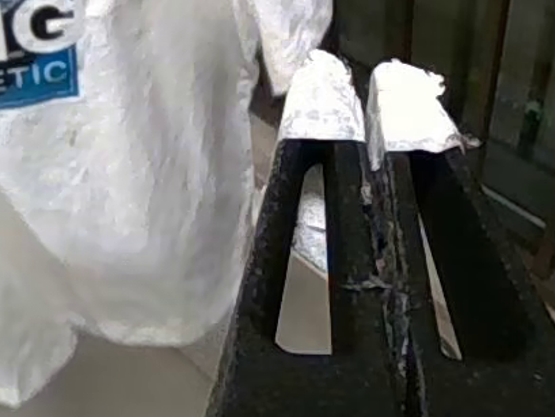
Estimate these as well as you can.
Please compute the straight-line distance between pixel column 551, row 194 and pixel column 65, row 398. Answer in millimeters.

817 mm

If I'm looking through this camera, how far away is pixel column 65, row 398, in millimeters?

1434 mm

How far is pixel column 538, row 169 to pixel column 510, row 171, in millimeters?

46 mm

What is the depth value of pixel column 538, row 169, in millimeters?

1135 mm

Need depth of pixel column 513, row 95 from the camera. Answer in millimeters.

1070 mm

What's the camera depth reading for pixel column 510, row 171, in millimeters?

1174 mm

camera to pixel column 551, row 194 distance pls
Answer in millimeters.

1144 mm

